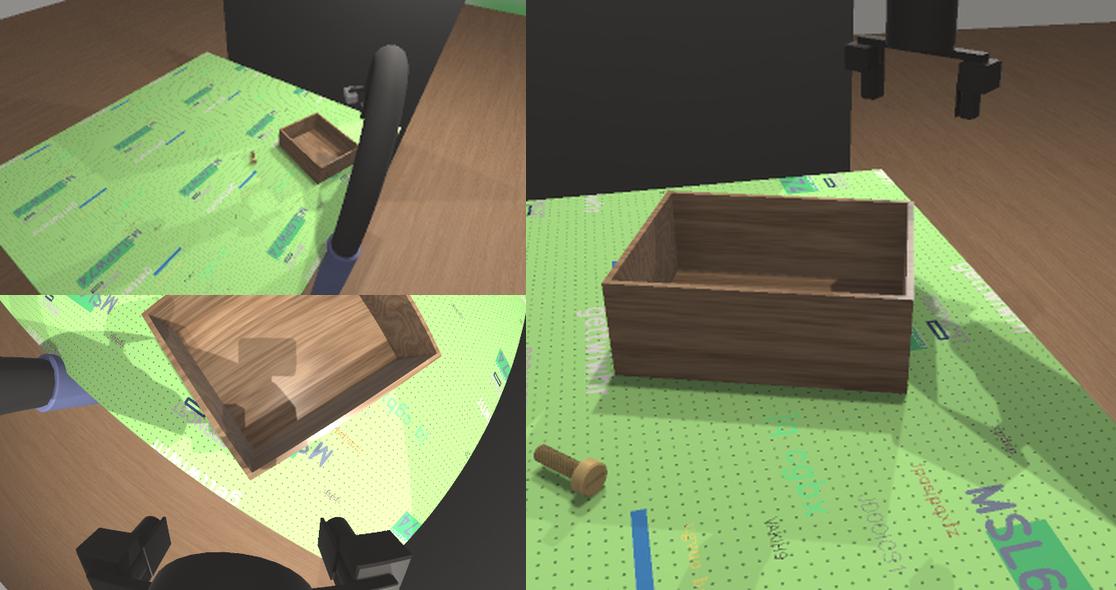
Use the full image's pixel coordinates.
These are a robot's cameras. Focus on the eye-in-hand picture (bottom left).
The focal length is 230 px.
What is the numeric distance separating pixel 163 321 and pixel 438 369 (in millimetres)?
349

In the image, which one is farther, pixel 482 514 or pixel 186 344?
pixel 482 514

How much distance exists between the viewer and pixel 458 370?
25.2 cm

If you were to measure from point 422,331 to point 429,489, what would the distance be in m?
0.238

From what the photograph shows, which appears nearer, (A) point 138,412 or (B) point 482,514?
(A) point 138,412

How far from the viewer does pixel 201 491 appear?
104.7 centimetres

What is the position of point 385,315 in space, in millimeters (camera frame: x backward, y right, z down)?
(-216, 139, -145)

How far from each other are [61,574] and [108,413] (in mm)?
1603

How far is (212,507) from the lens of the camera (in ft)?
3.496

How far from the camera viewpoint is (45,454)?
100.9 centimetres

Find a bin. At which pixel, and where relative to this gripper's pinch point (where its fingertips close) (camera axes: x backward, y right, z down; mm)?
(288, 362), offset (-138, 40, -137)

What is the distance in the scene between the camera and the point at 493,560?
24.2 centimetres

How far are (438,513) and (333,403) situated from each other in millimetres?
455

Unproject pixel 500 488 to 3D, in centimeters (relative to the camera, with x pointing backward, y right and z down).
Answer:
(-30.8, 50.4, 9.9)

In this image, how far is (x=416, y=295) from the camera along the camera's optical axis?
231mm

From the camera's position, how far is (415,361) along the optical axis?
19.5 centimetres

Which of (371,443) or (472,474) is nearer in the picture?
(371,443)

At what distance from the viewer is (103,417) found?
0.969 meters
